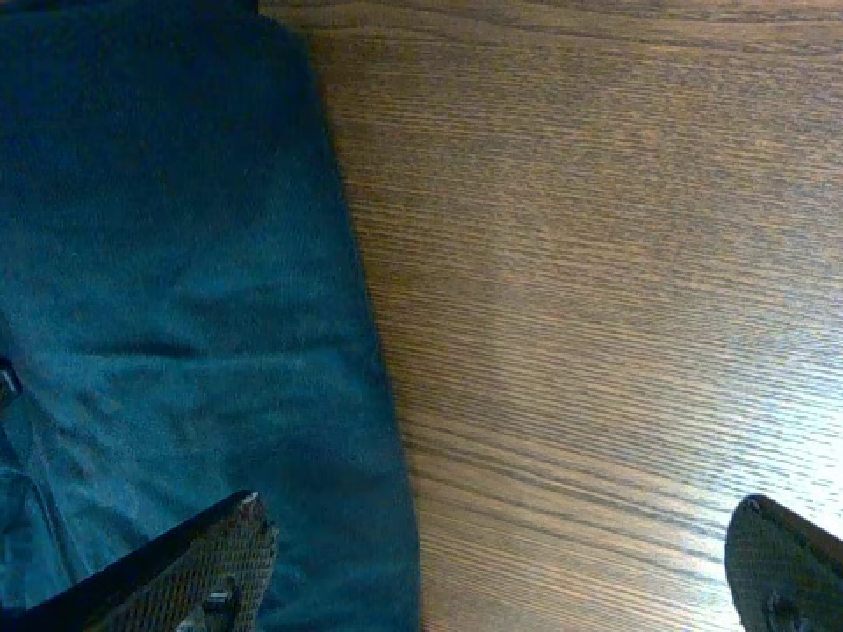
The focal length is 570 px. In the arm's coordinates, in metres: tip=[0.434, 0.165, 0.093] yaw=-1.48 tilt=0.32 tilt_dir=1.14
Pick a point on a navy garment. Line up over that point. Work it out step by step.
Navy garment: at (150, 265)
Where the gripper would land: (584, 340)
Gap right in the image ≈ -0.144 m
Gap up in the image ≈ 0.022 m
Image right, in the arm's axes = (cos(yaw), sin(yaw)) = (cos(-1.48), sin(-1.48)) = (0.091, -0.996)
Image up, in the arm's axes = (-sin(yaw), cos(yaw)) = (0.996, 0.091)
Move = gap right · image right + gap up · image up = -0.144 · (0.091, -0.996) + 0.022 · (0.996, 0.091) = (0.009, 0.145) m
Goal = tip + move = (0.434, 0.165) + (0.009, 0.145) = (0.443, 0.310) m
Length of the move = √(0.009² + 0.145²) = 0.145 m
Lined up already (within 0.02 m)? 0.145 ≥ 0.02, so no
